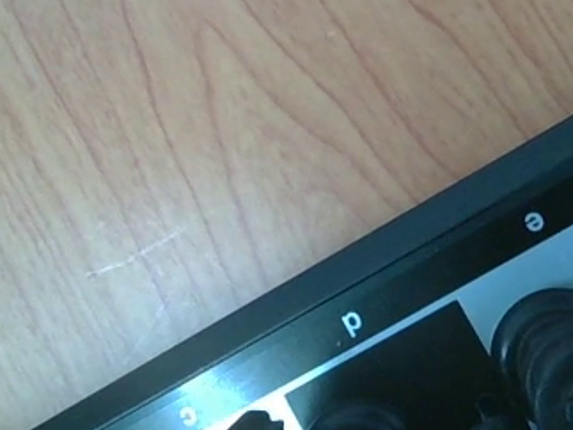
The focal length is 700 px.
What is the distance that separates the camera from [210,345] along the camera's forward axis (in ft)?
0.379

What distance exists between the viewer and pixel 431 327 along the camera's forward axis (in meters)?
0.104

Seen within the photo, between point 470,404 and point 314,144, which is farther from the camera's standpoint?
point 314,144

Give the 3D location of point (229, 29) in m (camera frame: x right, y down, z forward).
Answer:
(-0.010, -0.035, 0.133)

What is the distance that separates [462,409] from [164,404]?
0.048m

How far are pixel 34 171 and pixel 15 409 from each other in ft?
0.154

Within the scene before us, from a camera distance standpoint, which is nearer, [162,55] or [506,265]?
[506,265]

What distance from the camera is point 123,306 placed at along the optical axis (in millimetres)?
138

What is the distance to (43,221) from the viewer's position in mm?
143

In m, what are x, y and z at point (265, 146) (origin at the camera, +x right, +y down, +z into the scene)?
(-0.004, -0.013, 0.130)

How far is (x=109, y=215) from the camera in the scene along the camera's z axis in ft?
0.457

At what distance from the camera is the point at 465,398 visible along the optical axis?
0.337ft

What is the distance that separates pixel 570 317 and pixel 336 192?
5.1 cm

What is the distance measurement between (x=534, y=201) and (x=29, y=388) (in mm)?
104

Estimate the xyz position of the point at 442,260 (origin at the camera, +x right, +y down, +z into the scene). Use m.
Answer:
(0.024, 0.007, 0.104)

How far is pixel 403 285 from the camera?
106 millimetres

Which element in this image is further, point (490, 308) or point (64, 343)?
point (64, 343)

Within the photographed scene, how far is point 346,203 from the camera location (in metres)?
0.126

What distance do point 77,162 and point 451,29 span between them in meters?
0.076

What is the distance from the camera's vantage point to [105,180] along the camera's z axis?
14.0cm
